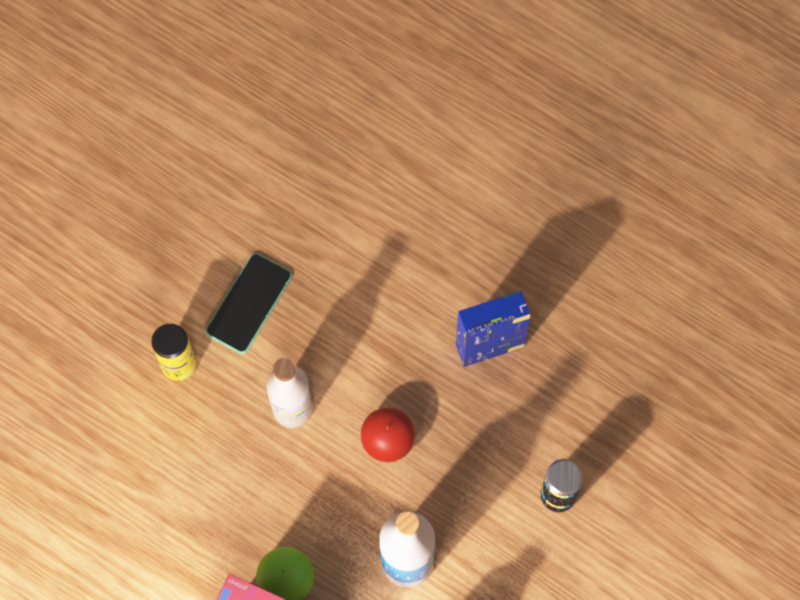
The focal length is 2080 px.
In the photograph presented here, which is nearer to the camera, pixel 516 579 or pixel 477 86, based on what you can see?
pixel 516 579

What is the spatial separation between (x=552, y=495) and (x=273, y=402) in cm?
41.9

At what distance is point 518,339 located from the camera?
10.050 feet

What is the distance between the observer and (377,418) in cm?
302.0

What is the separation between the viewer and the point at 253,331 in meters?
3.12

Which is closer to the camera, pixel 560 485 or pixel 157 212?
pixel 560 485

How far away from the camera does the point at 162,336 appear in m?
2.99

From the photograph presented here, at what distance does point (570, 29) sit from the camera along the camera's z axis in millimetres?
3271

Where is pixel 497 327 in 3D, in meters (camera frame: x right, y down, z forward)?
(0.139, 0.039, 2.959)

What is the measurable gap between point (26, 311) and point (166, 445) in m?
0.30

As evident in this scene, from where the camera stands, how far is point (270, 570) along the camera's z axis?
2952 millimetres

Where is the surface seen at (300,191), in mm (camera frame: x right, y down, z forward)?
(-153, -167, 3195)

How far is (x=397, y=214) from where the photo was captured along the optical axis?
125.33 inches

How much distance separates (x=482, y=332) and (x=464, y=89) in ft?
1.54

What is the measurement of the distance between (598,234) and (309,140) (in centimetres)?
46.9

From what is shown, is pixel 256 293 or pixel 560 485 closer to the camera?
pixel 560 485

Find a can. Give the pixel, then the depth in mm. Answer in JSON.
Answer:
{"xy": [561, 485], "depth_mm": 2924}

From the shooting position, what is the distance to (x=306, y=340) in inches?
123.07
